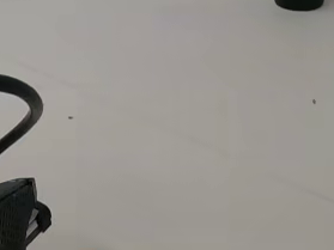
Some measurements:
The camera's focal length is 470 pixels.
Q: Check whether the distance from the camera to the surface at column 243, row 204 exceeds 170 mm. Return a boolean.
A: true
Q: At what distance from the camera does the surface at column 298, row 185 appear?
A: Somewhere near 36.1 cm.
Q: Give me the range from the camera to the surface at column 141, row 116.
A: The depth is 43.7 cm.
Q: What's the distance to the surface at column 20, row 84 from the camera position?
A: It's roughly 17.4 cm from the lens.
